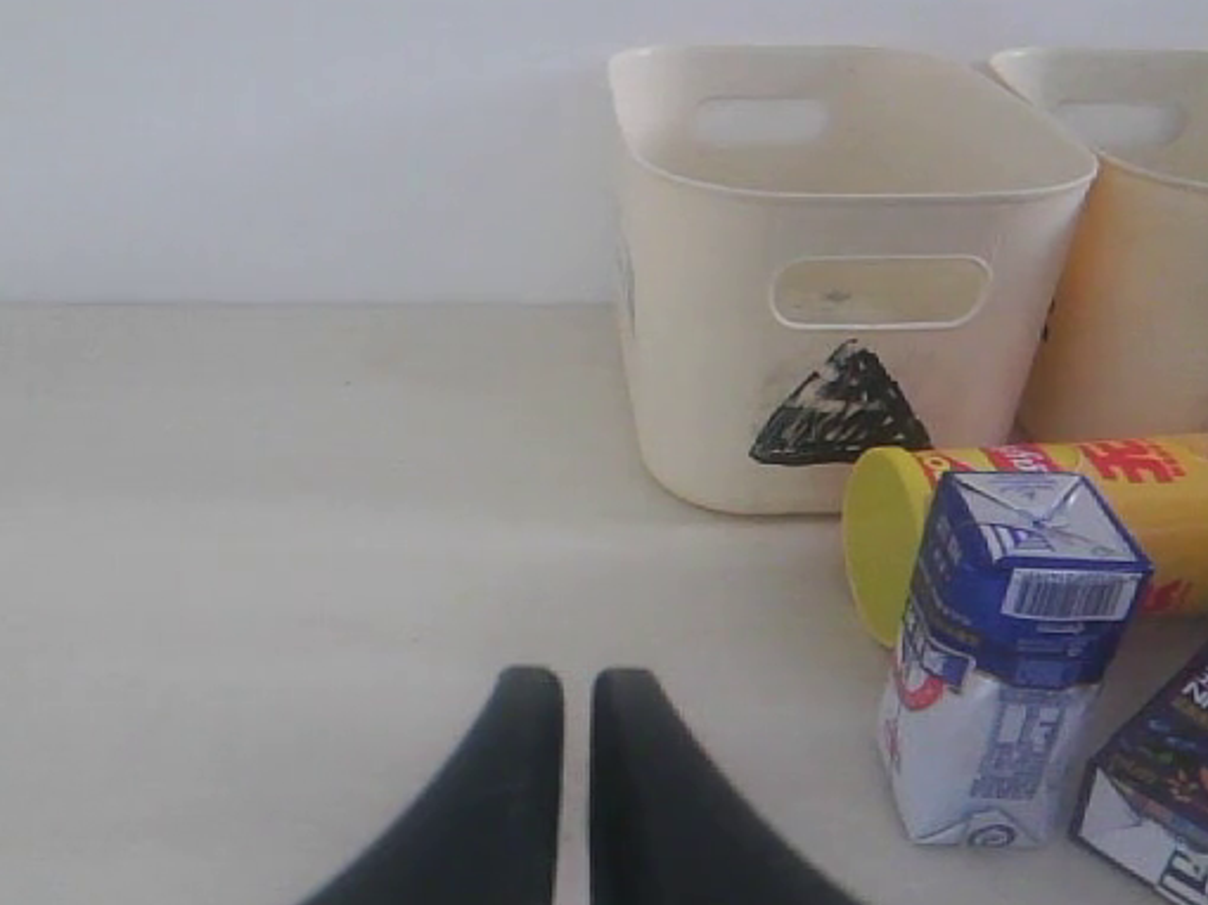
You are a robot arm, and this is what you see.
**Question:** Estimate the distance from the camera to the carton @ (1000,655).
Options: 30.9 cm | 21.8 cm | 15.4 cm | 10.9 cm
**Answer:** 30.9 cm

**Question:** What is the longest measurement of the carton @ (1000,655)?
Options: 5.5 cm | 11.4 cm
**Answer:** 11.4 cm

